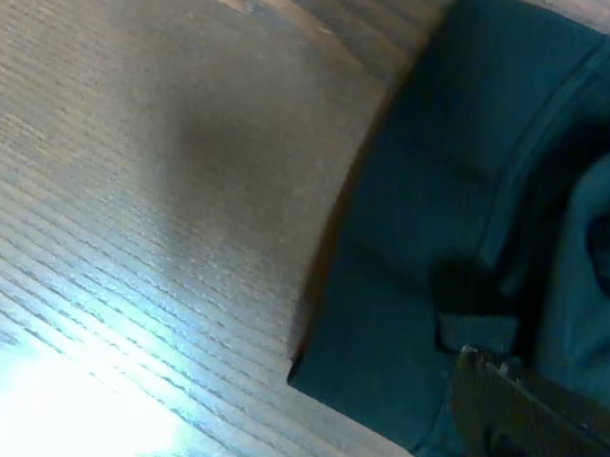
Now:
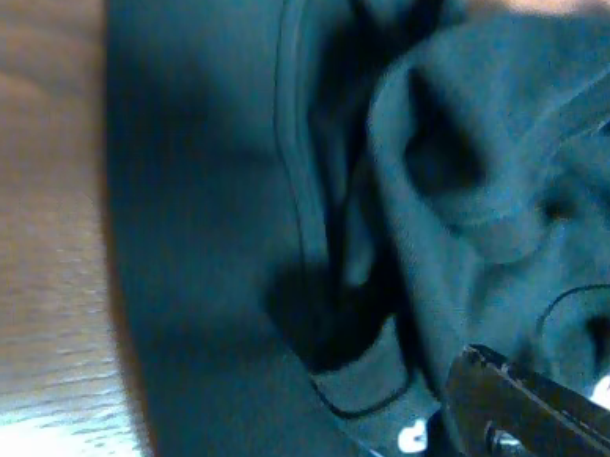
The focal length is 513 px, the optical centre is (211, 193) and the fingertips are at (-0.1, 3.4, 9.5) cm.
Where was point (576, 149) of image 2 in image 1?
out of view
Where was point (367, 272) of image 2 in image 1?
[516, 290]
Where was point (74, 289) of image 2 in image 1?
[315, 191]
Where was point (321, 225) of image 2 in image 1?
[500, 243]
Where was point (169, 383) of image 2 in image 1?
[346, 274]
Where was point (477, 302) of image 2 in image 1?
[596, 355]
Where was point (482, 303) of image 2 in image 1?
[600, 358]
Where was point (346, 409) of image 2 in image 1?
[454, 352]
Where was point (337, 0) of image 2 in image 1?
[600, 103]
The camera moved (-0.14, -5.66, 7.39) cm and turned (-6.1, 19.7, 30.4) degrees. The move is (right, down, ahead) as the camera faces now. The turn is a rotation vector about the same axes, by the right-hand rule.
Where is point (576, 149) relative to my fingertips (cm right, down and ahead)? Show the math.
In image 1: out of view, so can't triangulate
Depth by eye ≈ 16.9 cm
Right of the camera ≈ 12.2 cm
Down from the camera ≈ -1.5 cm
From the fingertips = (right, down, depth) − fingertips = (12.2, -1.5, 16.9) − (-0.1, 3.4, 9.5) = (12.3, -4.9, 7.4) cm
Between the fingers? no
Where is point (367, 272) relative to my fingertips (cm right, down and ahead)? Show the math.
In image 1: (516, 290)
Lens distortion: small
Without the rotation = (516, 290) rotated by (6.1, -19.7, -30.4) degrees = (310, 124)
Disparity in y = 124 − 272 = -148 px
Pixels from centre = 124 − 193 = -69 px
Depth = (focal length × move down − pixels from centre × move ahead) / disparity = (513 × (-5.66) − (-69) × 7.39) / (-148) = (-2903.58 − (-509.91)) / (-148) = -2393.67 / (-148) = 16.2 cm
Right of the camera = (x − centre x) × depth / focal length = (367 − 211) × 16.2 / 513 = 4.9 cm
Down from the camera = (y − centre y) × depth / focal length = (272 − 193) × 16.2 / 513 = 2.5 cm
From the fingertips = (right, down, depth) − fingertips = (4.9, 2.5, 16.2) − (-0.1, 3.4, 9.5) = (5.0, -0.9, 6.7) cm
Between the fingers? no
